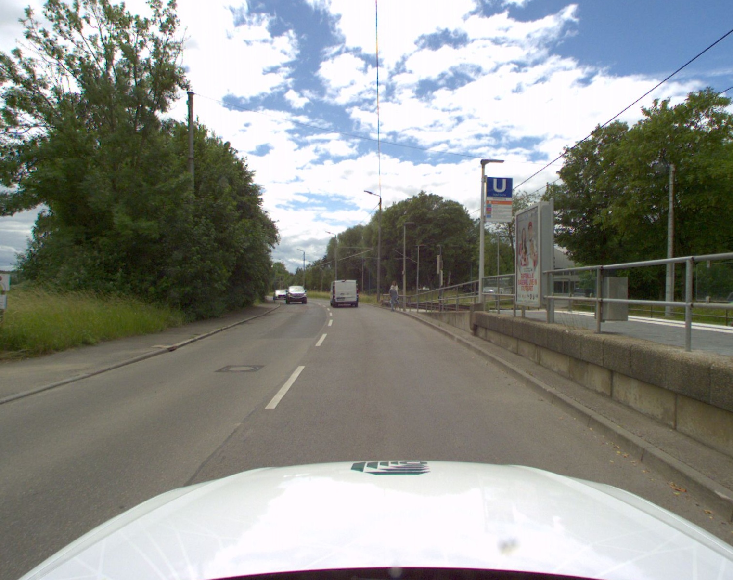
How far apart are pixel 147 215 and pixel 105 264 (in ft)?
10.3

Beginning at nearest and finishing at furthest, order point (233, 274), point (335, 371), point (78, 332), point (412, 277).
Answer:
point (335, 371)
point (78, 332)
point (233, 274)
point (412, 277)

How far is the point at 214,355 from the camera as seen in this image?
1094cm

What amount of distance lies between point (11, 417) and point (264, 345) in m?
6.90

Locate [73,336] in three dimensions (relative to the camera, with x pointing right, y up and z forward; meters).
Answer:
(-6.85, -1.06, 11.19)

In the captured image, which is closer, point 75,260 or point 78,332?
point 78,332

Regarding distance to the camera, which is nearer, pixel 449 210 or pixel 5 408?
pixel 5 408

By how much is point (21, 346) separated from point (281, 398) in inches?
273

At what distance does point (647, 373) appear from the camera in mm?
4576

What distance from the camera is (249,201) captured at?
2577cm

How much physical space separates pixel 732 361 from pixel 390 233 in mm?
74244

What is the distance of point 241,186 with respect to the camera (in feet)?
88.5

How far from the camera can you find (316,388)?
703 cm

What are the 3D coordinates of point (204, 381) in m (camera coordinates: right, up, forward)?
(-2.67, -1.49, 7.87)

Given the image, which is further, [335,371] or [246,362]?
[246,362]

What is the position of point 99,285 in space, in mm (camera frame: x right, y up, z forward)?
(-9294, 152, 16630)

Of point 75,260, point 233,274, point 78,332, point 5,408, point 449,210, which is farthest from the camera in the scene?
point 449,210

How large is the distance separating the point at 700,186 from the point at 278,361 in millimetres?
26234

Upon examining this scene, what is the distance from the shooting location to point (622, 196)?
31.5 meters

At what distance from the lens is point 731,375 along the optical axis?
345 centimetres

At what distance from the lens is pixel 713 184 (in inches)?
959

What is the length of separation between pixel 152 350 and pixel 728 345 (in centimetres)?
1101

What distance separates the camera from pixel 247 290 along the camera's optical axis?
28457 mm
